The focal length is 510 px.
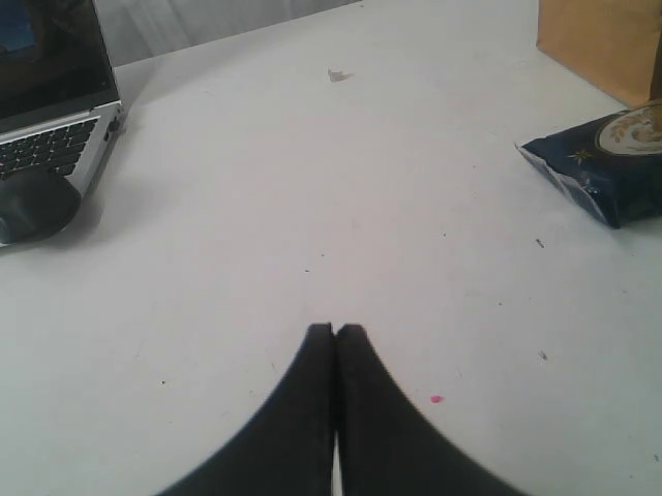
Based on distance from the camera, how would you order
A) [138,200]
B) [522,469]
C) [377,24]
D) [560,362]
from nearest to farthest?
[522,469] < [560,362] < [138,200] < [377,24]

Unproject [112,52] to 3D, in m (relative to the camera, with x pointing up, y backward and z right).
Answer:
(0.265, -0.786, -0.332)

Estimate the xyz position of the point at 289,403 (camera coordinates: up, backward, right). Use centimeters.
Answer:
(-2.9, -8.2, -0.6)

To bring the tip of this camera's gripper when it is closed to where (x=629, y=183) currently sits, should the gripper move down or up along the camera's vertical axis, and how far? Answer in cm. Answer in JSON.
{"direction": "up", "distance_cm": 5.5}

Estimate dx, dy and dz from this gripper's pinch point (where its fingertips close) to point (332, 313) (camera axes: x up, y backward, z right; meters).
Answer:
(-0.021, -0.184, 0.000)

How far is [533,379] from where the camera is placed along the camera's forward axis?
244mm

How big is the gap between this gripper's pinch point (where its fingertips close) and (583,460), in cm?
15.4

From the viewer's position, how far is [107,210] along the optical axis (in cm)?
45.7

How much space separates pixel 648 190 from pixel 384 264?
0.501 ft

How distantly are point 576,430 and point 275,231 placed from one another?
22.8cm

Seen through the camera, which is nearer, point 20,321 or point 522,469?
point 522,469

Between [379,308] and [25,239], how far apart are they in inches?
11.87

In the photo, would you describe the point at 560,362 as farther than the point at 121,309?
No

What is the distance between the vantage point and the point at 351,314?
30.0 centimetres

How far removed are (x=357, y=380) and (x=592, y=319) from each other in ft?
0.71

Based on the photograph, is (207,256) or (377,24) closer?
(207,256)

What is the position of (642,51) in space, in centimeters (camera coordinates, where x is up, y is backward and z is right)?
(11.5, -34.0, 20.7)

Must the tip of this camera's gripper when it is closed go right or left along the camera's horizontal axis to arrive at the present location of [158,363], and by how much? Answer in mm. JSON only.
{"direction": "left", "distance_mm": 104}

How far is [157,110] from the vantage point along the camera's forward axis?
0.60 metres

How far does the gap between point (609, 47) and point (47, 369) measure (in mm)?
443

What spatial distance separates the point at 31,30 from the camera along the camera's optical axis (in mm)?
592

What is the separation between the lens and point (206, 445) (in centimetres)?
25.9

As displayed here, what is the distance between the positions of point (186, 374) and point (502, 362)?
17.4 centimetres

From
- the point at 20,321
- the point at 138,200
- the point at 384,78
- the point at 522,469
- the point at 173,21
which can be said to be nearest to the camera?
the point at 522,469

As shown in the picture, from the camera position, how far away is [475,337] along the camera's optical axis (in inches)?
10.57

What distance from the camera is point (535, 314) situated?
0.27 m

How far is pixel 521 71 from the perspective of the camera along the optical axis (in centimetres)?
46.2
